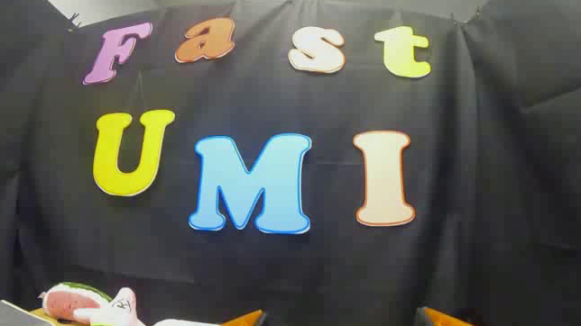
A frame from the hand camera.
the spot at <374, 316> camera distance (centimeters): 70.2
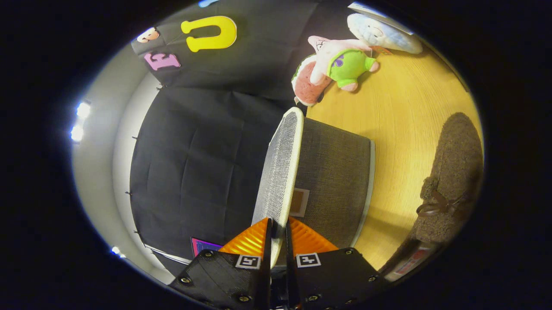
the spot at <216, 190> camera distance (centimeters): 86.7
